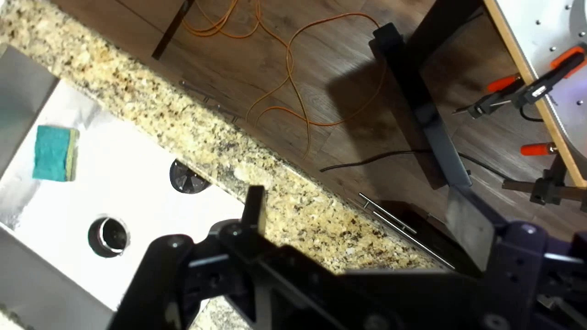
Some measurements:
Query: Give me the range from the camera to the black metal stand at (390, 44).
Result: 1.238 m
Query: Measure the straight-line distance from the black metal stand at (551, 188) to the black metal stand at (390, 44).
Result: 0.866 m
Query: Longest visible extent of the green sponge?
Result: 0.108 m
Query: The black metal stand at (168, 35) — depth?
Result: 1.365 m
